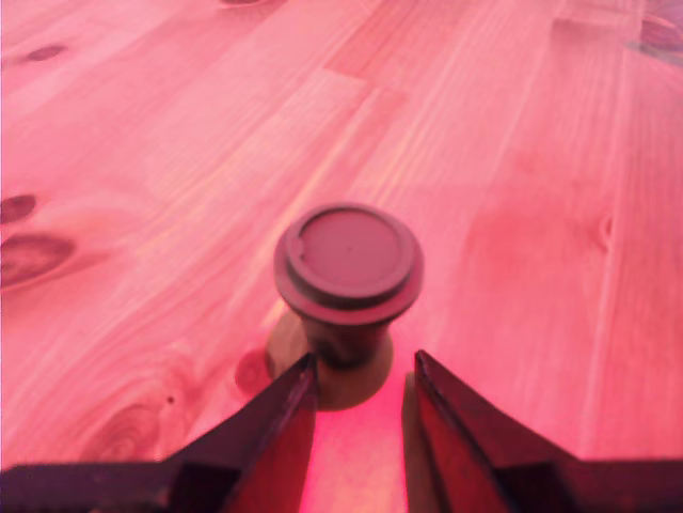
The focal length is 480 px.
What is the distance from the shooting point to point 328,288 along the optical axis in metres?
0.100

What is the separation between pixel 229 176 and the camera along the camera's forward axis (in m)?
0.183

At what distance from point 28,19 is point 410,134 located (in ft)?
0.718

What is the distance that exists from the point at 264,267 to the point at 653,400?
11.7 cm

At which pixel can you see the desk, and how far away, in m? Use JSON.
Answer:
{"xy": [512, 214], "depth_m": 0.174}

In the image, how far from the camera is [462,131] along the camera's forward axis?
0.674 feet

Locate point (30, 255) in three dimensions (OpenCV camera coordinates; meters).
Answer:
(-0.099, 0.000, 0.156)

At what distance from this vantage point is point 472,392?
0.338 feet

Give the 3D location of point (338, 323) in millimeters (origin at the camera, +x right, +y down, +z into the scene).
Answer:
(0, 14, 100)

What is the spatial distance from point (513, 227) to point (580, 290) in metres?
0.031

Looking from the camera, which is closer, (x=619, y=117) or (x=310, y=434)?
(x=310, y=434)

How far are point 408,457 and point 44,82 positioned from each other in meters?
0.223

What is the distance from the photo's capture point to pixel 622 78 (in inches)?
9.32

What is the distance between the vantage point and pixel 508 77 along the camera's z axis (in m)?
0.234

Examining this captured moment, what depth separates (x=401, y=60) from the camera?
0.243 meters

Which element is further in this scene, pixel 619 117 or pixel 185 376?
pixel 619 117

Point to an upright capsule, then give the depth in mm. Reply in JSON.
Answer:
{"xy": [348, 267], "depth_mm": 105}

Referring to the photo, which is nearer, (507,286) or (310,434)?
(310,434)

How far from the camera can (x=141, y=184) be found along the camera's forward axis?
0.179m
